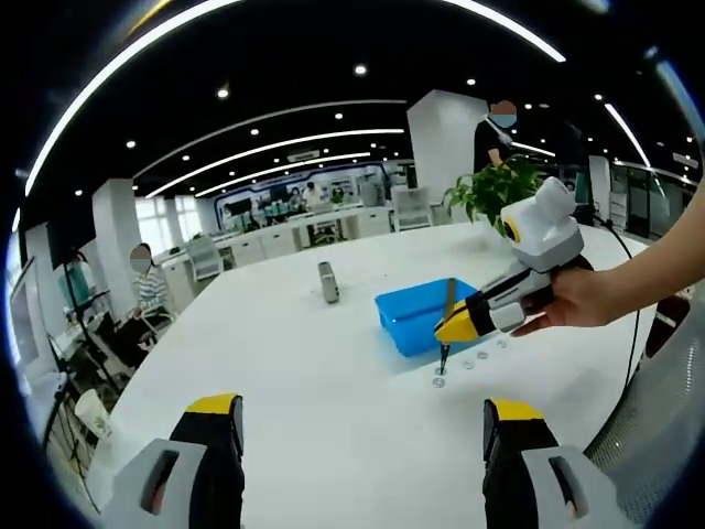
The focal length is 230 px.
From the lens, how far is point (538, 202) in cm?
14.9

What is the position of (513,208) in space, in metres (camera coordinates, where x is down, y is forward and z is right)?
(-0.073, 0.174, 0.137)

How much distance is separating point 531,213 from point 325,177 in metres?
5.439

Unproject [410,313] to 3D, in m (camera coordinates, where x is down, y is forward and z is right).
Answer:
(0.048, 0.427, 0.083)

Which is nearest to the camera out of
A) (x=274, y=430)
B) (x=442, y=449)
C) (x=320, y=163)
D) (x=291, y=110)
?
(x=442, y=449)

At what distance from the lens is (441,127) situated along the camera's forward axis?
2.582m

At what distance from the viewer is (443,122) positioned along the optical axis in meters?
2.490

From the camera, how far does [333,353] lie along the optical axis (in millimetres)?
361

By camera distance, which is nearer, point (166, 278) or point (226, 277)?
point (226, 277)

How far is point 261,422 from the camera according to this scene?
0.237 meters

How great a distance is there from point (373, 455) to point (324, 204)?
480.8cm

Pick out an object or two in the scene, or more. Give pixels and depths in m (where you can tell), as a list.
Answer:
- tweezers (445, 354)
- washers (437, 384): 0.268 m
- container (408, 331): 0.309 m

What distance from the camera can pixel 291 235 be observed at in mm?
2579

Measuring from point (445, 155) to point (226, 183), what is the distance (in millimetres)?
5019

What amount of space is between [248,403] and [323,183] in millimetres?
5375

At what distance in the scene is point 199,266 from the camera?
93.82 inches

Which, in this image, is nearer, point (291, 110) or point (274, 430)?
point (274, 430)

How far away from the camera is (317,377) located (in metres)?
0.312
